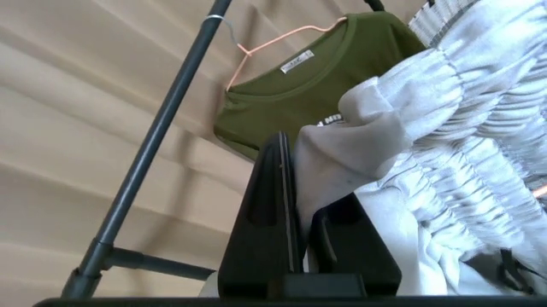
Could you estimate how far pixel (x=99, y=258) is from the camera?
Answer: 0.339 metres
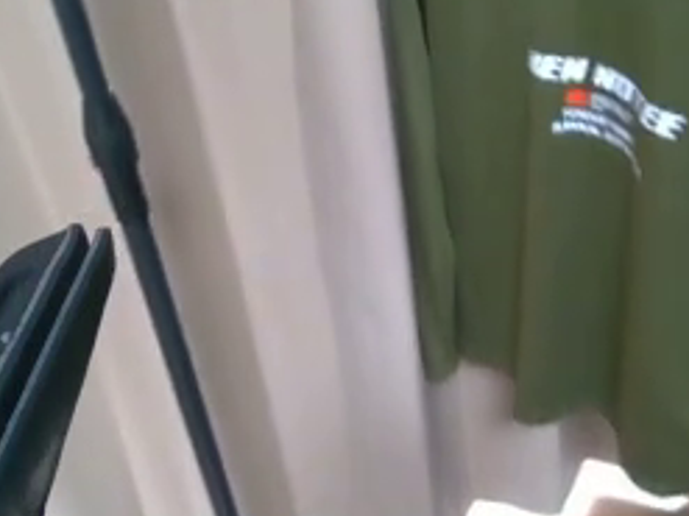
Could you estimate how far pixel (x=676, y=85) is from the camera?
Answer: 0.630 metres
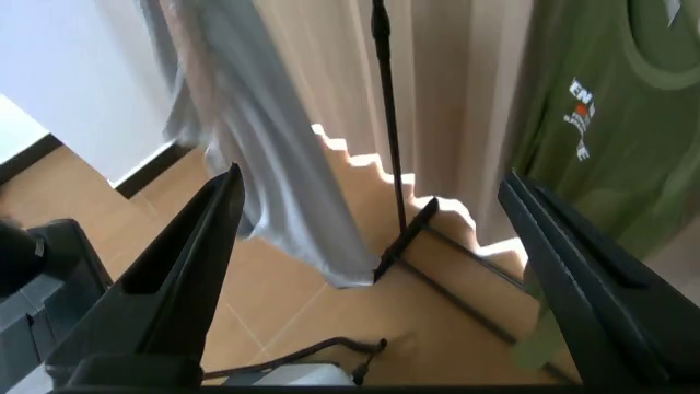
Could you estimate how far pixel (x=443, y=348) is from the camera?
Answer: 1.026 metres
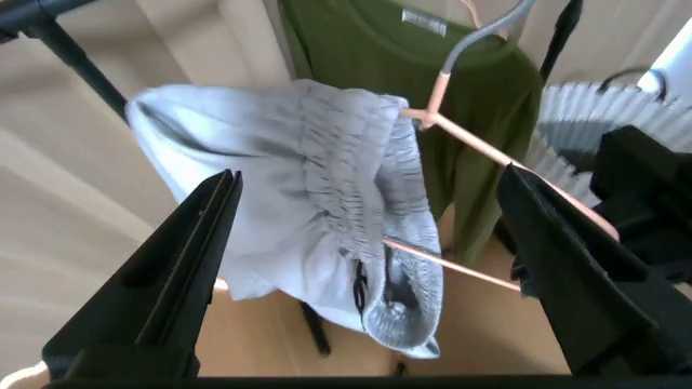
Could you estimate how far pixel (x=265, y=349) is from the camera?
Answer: 1.214 metres
